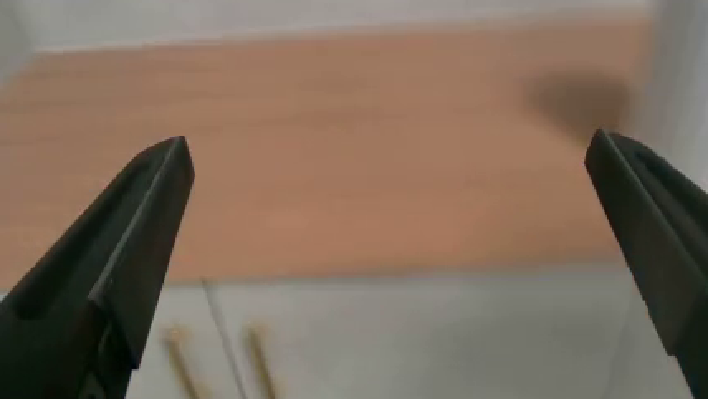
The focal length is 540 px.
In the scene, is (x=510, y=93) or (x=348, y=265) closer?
(x=348, y=265)

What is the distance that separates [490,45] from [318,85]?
0.919ft

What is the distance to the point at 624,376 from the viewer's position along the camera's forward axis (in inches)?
22.06

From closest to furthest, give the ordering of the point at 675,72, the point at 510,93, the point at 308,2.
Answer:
the point at 675,72, the point at 510,93, the point at 308,2

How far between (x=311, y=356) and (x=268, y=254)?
127 mm

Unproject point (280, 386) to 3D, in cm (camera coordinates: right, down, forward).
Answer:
(-7.5, 18.9, 55.2)

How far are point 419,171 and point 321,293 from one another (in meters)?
0.162

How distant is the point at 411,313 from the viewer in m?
0.485

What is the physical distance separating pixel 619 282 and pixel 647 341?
4.05 inches

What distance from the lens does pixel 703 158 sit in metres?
0.433

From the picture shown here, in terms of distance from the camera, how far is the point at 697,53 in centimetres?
40.0

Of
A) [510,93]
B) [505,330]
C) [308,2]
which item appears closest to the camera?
[505,330]

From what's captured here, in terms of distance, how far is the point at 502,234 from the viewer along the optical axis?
0.455m

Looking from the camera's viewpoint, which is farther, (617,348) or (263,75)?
(263,75)

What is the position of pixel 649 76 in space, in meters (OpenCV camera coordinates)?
(0.251, -0.104, 0.449)

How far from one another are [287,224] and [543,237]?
222 mm

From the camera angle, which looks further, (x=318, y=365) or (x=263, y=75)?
(x=263, y=75)

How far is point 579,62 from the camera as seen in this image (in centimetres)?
73.1

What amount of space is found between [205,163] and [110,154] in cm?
12.5

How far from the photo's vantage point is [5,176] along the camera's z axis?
0.590 m

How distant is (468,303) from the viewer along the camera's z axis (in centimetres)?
47.8

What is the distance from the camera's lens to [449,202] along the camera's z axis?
1.625ft

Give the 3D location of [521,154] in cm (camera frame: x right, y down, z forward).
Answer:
(17.3, -4.7, 55.1)
